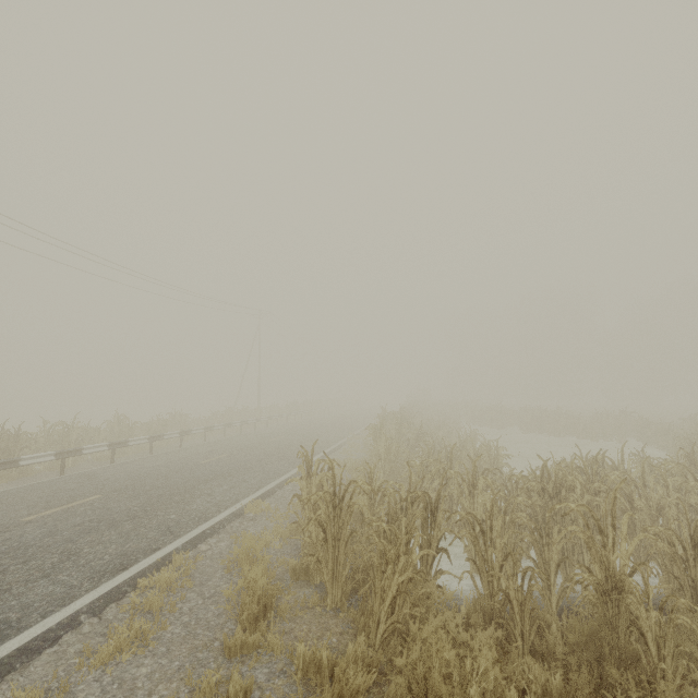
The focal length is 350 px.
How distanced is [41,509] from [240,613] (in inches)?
258

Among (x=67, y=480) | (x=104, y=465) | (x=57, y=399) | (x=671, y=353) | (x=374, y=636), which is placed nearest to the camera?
(x=374, y=636)

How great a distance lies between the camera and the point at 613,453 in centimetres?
1966

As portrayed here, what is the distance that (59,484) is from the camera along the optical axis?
10.1m

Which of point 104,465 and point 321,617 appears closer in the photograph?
point 321,617

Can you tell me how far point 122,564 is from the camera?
18.1 feet

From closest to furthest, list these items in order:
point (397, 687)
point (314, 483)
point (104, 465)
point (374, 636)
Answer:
point (397, 687), point (374, 636), point (314, 483), point (104, 465)

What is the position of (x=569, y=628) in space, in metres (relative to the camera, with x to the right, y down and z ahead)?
(2.39, 3.03, 3.78)

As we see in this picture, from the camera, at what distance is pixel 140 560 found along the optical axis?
5.67 m

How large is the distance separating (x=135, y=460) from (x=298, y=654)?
1295cm

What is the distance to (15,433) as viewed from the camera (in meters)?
12.0

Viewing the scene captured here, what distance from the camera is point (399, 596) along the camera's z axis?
4.23 meters

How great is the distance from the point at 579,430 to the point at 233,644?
24.1 meters

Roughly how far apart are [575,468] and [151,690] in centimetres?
740

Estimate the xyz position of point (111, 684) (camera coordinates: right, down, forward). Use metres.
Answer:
(-2.35, 3.33, 3.46)

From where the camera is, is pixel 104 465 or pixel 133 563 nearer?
pixel 133 563

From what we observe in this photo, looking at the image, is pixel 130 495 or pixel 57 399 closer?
pixel 130 495

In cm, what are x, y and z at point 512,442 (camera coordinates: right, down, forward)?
(1132, 648, 2423)
